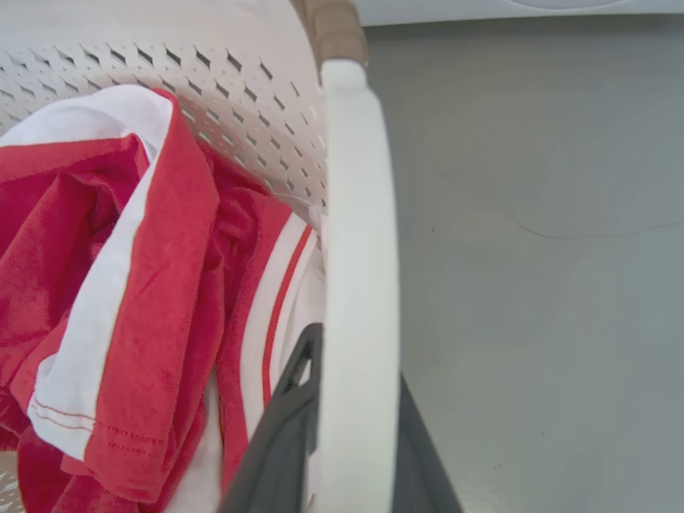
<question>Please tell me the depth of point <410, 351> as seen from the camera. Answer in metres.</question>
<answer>It's roughly 0.210 metres from the lens.</answer>
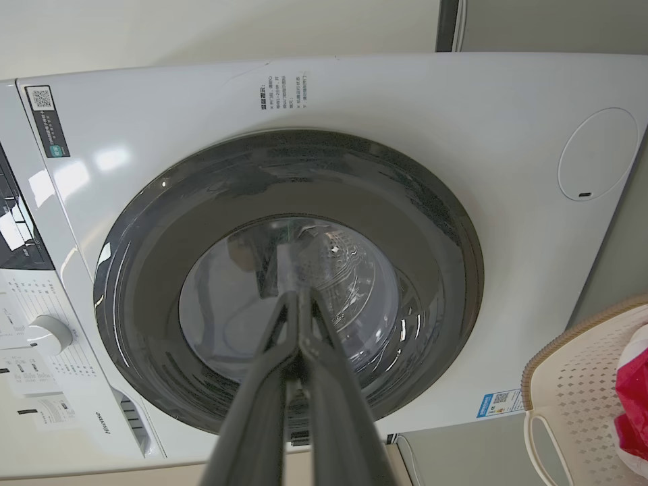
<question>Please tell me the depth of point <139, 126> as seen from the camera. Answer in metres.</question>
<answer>It's roughly 0.267 metres from the lens.</answer>
